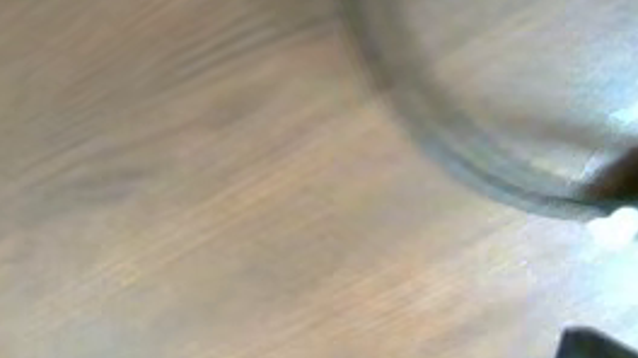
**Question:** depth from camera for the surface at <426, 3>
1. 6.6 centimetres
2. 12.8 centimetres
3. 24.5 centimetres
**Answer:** 3

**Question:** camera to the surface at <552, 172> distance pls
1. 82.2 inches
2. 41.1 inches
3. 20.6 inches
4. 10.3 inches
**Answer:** 4

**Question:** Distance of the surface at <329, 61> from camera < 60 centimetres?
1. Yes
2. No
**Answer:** 1

